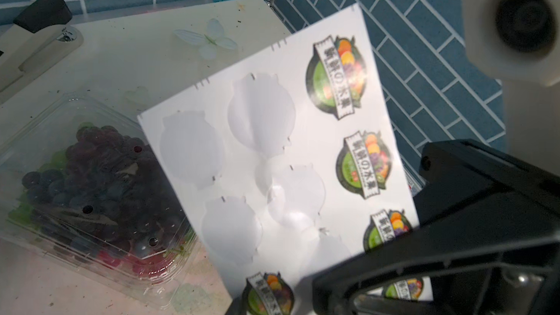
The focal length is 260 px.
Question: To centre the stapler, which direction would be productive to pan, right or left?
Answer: Left

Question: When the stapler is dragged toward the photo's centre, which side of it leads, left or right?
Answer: Right

